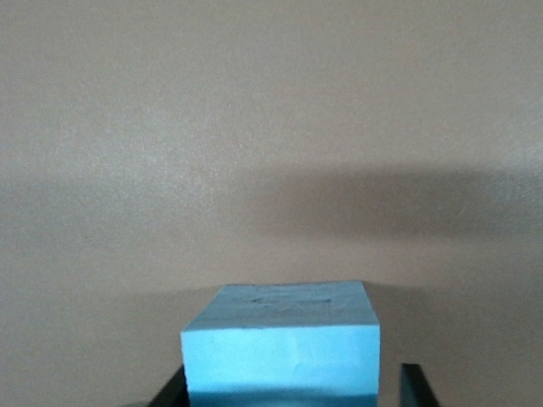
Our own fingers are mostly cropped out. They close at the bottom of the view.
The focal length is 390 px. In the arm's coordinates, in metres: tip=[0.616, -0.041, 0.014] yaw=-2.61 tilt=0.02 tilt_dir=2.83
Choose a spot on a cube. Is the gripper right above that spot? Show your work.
Cube: pixel (281, 392)
Spot straight below the gripper: (302, 391)
Gap right in the image ≈ -0.003 m
Gap up in the image ≈ 0.024 m
Image right, in the arm's axes = (cos(yaw), sin(yaw)) = (cos(-2.61), sin(-2.61)) = (-0.862, -0.507)
Image up, in the arm's axes = (-sin(yaw), cos(yaw)) = (0.507, -0.862)
Move = gap right · image right + gap up · image up = -0.003 · (-0.862, -0.507) + 0.024 · (0.507, -0.862) = (0.015, -0.019) m
Goal = tip + move = (0.616, -0.041) + (0.015, -0.019) = (0.631, -0.060) m
Length of the move = √(0.015² + (-0.019)²) = 0.024 m
Lined up (within 0.02 m)? 0.024 ≥ 0.02, so no
